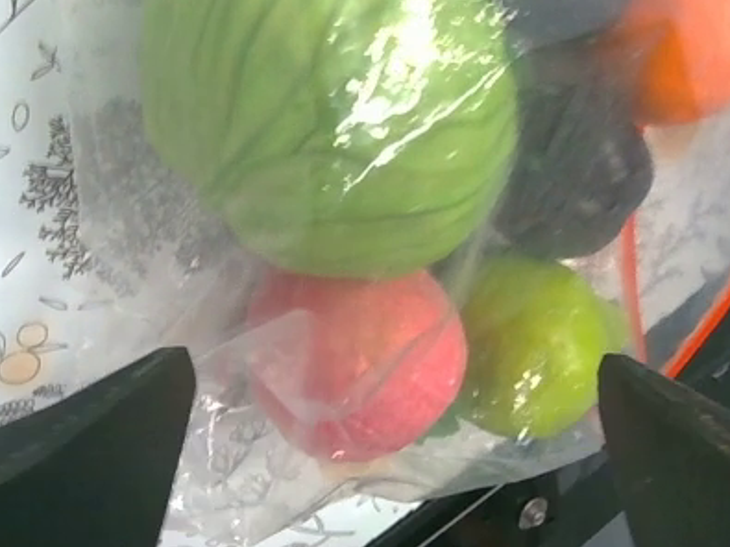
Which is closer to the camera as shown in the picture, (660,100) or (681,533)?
(681,533)

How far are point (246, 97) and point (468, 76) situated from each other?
1.82 inches

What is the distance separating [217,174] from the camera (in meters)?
0.161

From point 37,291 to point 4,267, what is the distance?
0.038 feet

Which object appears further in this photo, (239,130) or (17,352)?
(17,352)

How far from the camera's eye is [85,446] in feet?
0.330

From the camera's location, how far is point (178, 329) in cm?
24.3

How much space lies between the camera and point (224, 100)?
0.153 meters

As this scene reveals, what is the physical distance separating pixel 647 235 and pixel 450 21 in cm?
25.3

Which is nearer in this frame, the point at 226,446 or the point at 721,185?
the point at 226,446

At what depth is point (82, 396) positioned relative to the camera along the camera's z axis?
114 mm

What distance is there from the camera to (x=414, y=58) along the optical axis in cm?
14.7

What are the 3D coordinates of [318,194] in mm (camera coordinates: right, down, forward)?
(-9, -16, 151)

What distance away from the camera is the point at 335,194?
15.1 cm

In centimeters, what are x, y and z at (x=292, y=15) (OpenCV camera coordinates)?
(-1.4, -4.9, 13.9)

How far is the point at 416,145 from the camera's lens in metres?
0.151

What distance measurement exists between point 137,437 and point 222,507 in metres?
0.173
